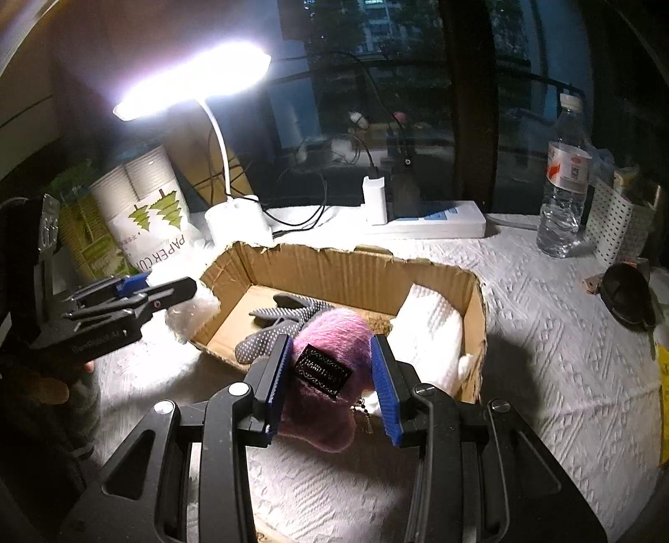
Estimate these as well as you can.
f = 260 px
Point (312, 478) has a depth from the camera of 14.7 centimetres.
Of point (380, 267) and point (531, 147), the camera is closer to point (380, 267).
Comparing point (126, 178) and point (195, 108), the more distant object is point (195, 108).
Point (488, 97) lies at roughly 28.4 centimetres from the camera.
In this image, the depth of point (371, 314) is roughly 25.9 centimetres.
